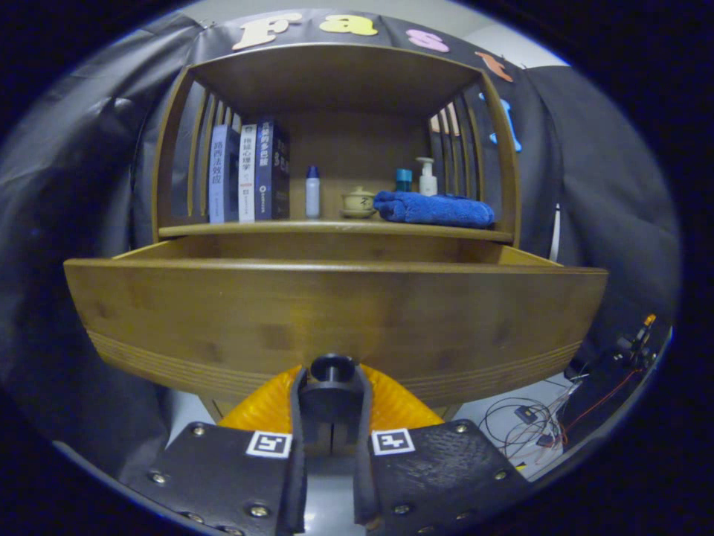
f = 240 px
Find the depth of the spot at (336, 120). Use inches. Answer in JSON. Answer: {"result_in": 22.2}
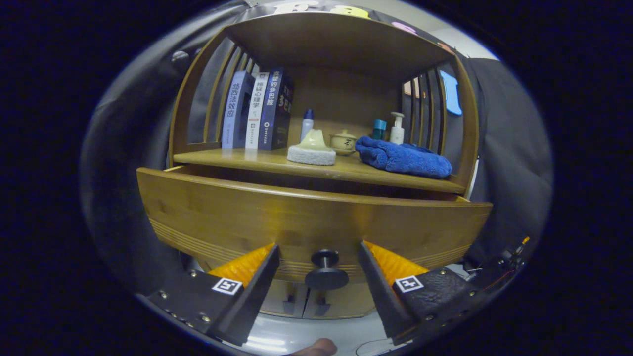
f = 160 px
Find the depth of the spot at (207, 247). Use inches. Answer in JSON. Answer: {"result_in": 5.8}
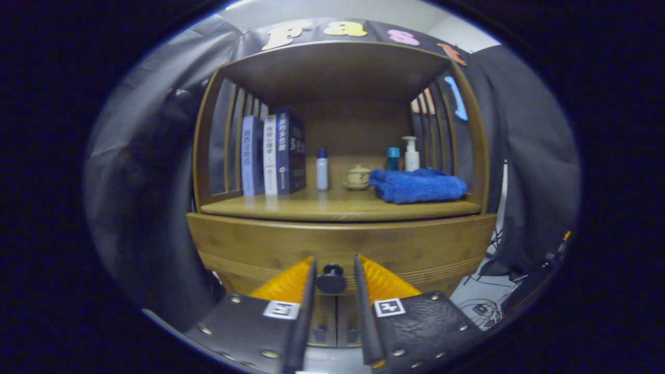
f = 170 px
Find the depth of the spot at (376, 86). Use inches. Answer in JSON. Answer: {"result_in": 16.5}
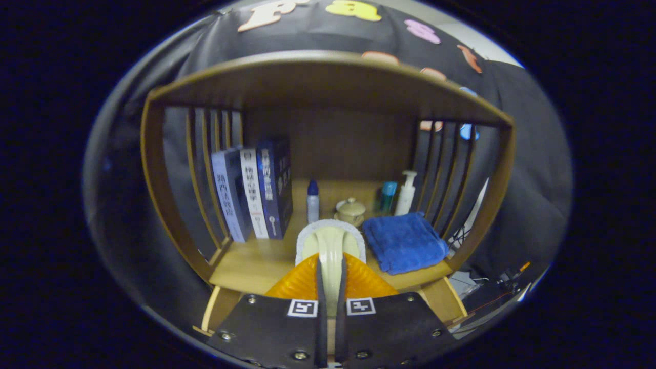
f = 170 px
Find the depth of the spot at (212, 173). Use inches. Answer in JSON. Answer: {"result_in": 10.6}
